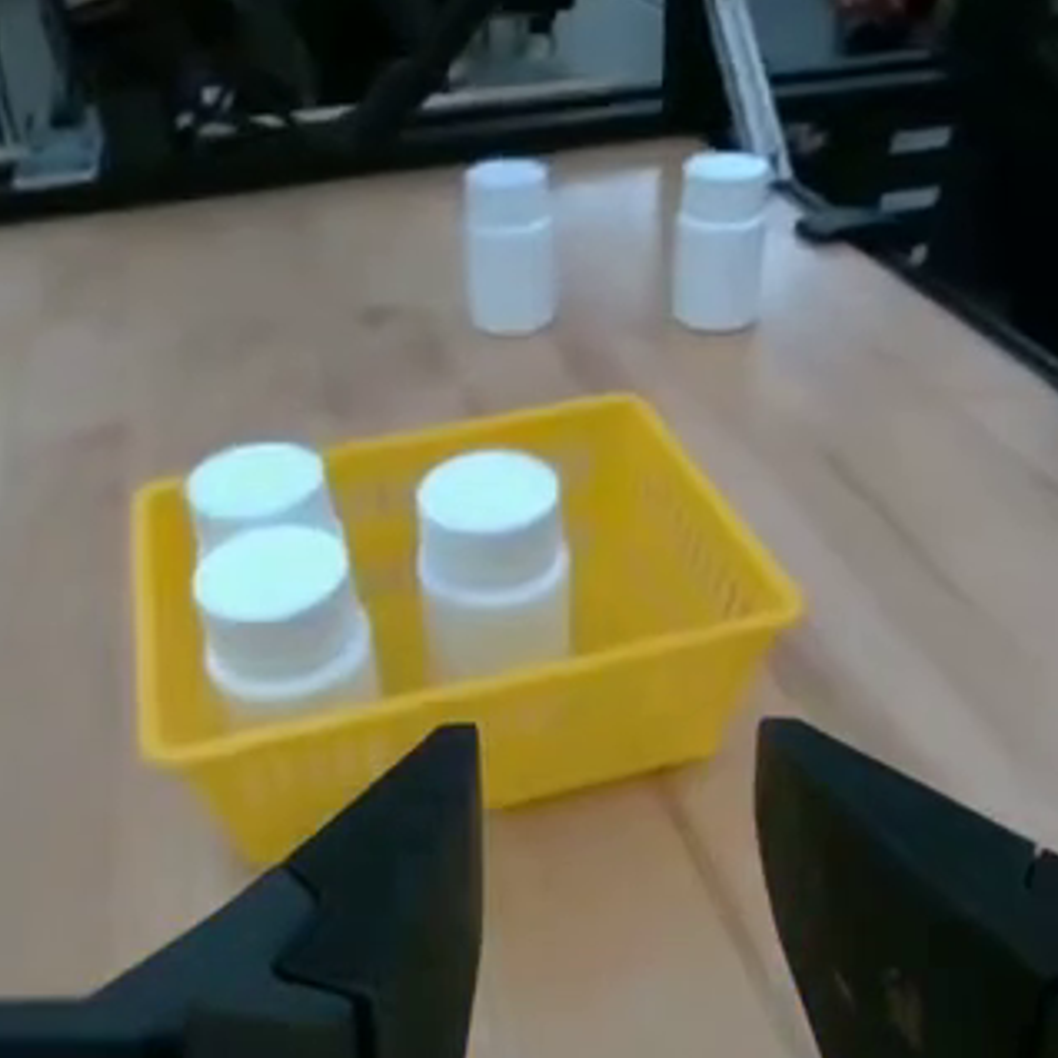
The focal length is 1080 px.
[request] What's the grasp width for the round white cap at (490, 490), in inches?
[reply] I'd estimate 1.3 inches.
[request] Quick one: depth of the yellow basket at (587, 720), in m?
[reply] The depth is 0.252 metres.
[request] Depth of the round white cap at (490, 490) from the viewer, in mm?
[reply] Looks like 261 millimetres.
